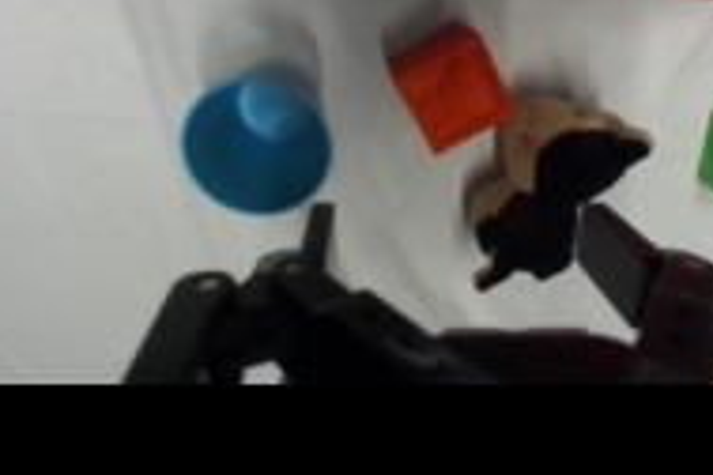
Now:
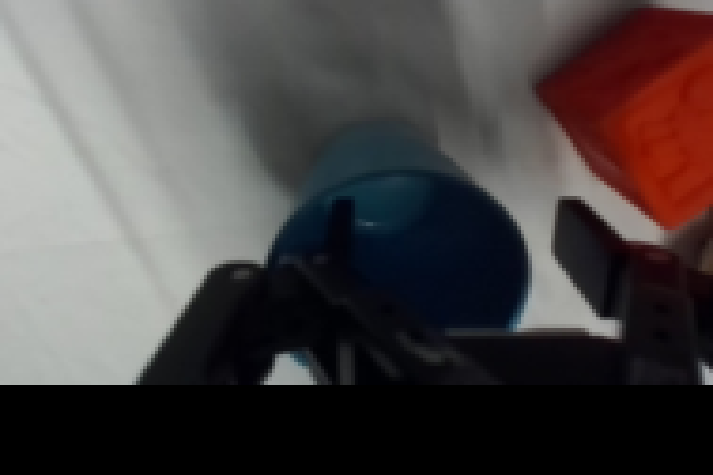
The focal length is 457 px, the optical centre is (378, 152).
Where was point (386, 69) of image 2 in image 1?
[290, 30]
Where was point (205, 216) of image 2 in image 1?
[155, 109]
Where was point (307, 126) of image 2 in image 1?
[233, 59]
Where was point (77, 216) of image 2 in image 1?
[65, 93]
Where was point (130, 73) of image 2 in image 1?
[118, 2]
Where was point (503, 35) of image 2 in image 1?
[368, 22]
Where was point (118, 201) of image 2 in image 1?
[96, 88]
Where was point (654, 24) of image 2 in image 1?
[452, 31]
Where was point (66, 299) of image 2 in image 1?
[47, 152]
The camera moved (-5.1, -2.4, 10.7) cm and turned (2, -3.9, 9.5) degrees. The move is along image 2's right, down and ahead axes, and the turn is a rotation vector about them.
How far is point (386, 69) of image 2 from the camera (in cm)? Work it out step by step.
Same point in image 1: (290, 30)
Lens distortion: small
Corrected for the turn = (290, 30) rotated by (-2, 3.9, -9.5) degrees = (305, 61)
Disparity in x = 305 - 386 = -81 px
Pixels from centre = 305 - 378 = -73 px
Depth = (focal length * move right - pixels from centre * move ahead) / disparity = (457 * (-5.1) - (-73) * 10.7) / (-81) = (-2330.7 - (-781.1)) / (-81) = -1549.6 / (-81) = 19.1 cm
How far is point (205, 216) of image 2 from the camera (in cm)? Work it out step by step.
Same point in image 1: (155, 109)
Lens distortion: small
Corrected for the turn = (155, 109) rotated by (-2, 3.9, -9.5) degrees = (190, 160)
Disparity in y = 160 - 216 = -56 px
Pixels from centre = 160 - 152 = 8 px
Depth = (focal length * move down - pixels from centre * move ahead) / disparity = (457 * (-2.4) - 8 * 10.7) / (-56) = (-1096.8 - 85.6) / (-56) = -1182.4 / (-56) = 21.1 cm
